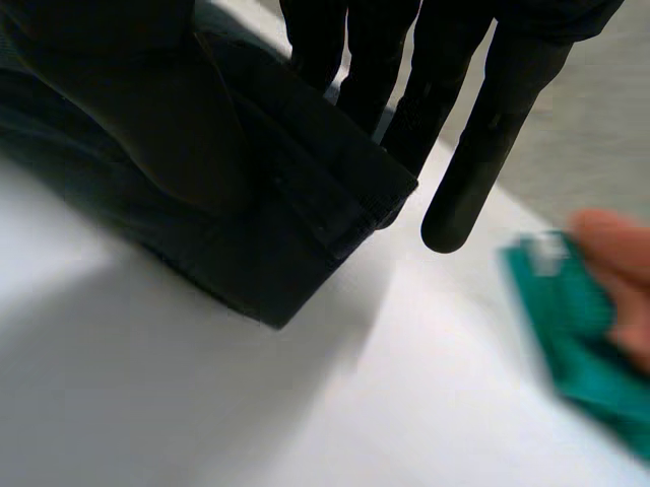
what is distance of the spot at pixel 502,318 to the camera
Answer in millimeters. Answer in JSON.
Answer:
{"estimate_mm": 271}
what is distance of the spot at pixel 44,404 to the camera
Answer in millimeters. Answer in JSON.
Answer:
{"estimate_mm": 99}
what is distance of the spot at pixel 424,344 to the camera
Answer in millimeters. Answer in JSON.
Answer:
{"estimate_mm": 201}
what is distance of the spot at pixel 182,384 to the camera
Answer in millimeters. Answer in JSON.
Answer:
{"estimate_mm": 121}
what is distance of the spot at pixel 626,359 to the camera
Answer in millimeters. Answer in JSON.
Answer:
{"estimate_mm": 222}
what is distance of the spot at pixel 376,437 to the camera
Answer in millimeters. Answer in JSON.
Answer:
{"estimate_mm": 145}
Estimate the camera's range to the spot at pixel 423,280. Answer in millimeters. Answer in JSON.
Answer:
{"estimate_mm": 248}
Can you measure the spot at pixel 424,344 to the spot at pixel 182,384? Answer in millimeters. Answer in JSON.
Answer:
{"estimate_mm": 124}
